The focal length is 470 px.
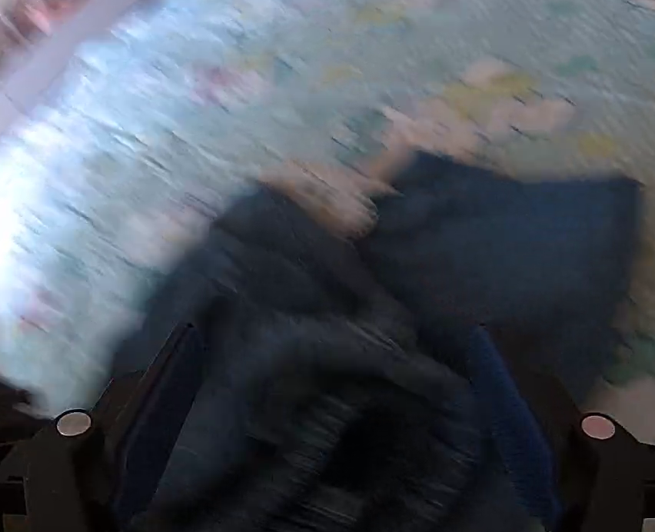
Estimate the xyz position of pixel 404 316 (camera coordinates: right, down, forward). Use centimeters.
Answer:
(2.7, 1.8, 16.5)

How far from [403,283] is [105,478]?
0.420 ft

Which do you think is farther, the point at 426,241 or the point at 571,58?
the point at 571,58

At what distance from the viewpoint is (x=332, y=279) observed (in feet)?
0.573

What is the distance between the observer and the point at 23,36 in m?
1.381

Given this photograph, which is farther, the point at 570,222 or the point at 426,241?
the point at 426,241

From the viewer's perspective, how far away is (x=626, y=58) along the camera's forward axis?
0.209 m

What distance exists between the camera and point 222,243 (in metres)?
0.210

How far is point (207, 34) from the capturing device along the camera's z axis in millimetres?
552

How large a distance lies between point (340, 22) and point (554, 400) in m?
0.397

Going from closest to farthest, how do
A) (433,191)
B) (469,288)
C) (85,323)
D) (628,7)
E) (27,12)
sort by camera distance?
(469,288) → (433,191) → (628,7) → (85,323) → (27,12)

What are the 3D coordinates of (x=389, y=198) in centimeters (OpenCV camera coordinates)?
(2.6, -2.8, 19.6)

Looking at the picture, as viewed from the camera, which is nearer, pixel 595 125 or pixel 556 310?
pixel 556 310

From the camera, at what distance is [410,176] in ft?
0.679

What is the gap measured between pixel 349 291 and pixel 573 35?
0.219 meters

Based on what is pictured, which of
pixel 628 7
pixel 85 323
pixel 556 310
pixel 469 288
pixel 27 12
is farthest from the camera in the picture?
pixel 27 12

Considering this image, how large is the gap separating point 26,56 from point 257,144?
1.373 metres

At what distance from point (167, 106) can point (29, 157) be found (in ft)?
1.169

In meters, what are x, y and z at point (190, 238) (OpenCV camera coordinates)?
(-0.091, -0.017, 0.306)

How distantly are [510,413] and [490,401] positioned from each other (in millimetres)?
11

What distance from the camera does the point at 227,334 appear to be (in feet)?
0.551

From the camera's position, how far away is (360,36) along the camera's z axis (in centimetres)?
35.9

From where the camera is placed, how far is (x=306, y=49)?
15.37 inches
